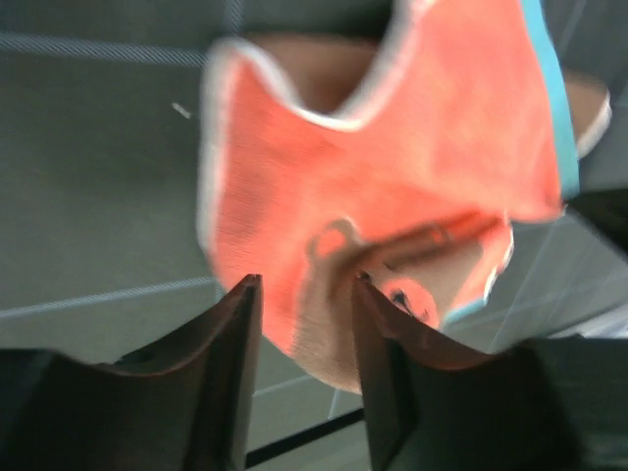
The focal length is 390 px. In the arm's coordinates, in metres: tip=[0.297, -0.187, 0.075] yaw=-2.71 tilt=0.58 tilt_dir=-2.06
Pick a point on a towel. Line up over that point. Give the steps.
Towel: pixel (385, 161)
Spot straight below the gripper: (256, 224)
Error right in the picture: about 0.068 m
Error up in the picture: about 0.025 m
Picture right, in the arm's axes = (cos(yaw), sin(yaw)) = (cos(-2.71), sin(-2.71)) = (-0.908, -0.418)
Picture up, in the arm's axes = (-sin(yaw), cos(yaw)) = (0.418, -0.908)
Move = error right * picture right + error up * picture up = 0.068 * (-0.908, -0.418) + 0.025 * (0.418, -0.908) = (-0.051, -0.051) m
New position = tip + move = (0.297, -0.187) + (-0.051, -0.051) = (0.246, -0.238) m
Distance to move = sqrt((-0.051)^2 + (-0.051)^2) = 0.072 m
Lined up before the move (within 0.02 m)? 0.072 >= 0.02, so no
